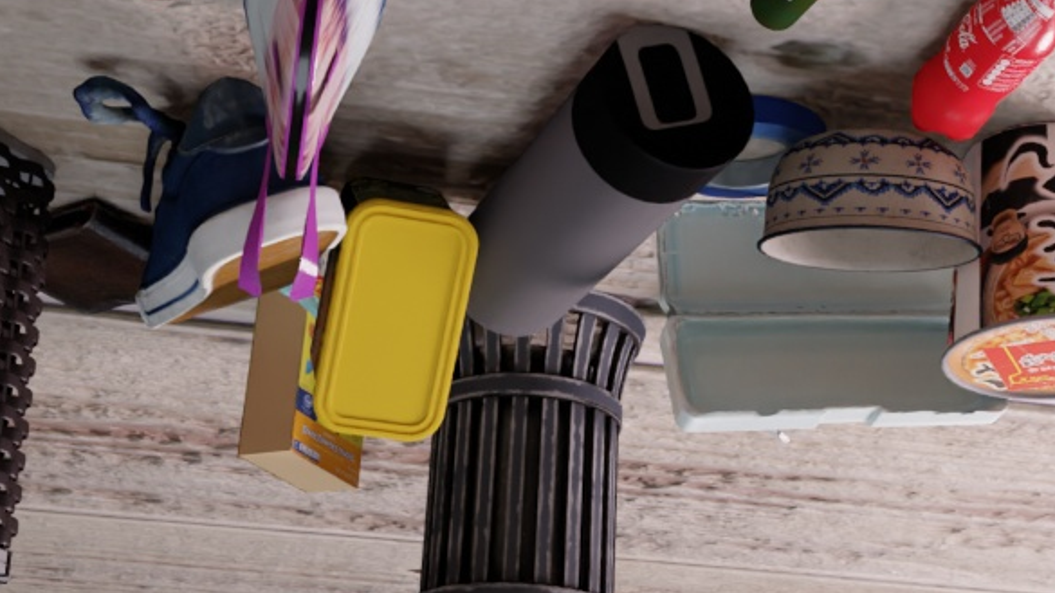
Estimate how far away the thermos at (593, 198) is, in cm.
89.6
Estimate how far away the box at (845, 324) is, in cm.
93.9
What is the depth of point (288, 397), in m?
1.101
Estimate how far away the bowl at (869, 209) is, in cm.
86.4
